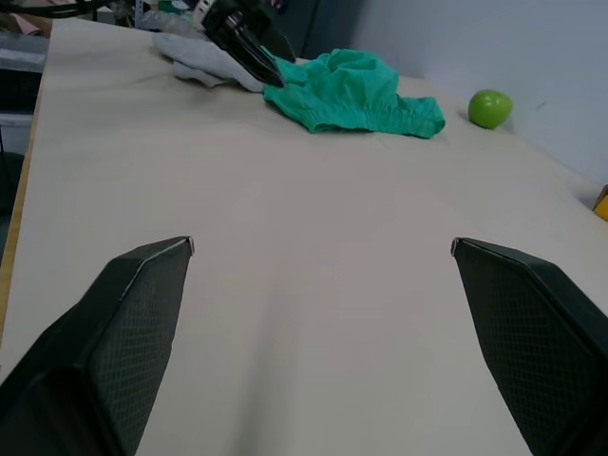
What distance is the point at (477, 280) from the camera at? about 9.0 cm
Which of the point at (307, 314) and the point at (76, 312) is at the greater distance from the camera? the point at (307, 314)
Are the camera and the point at (262, 57) separated by more than 100 cm? nope
Could you figure out which of the point at (297, 68) and the point at (510, 302) is farther away? the point at (297, 68)
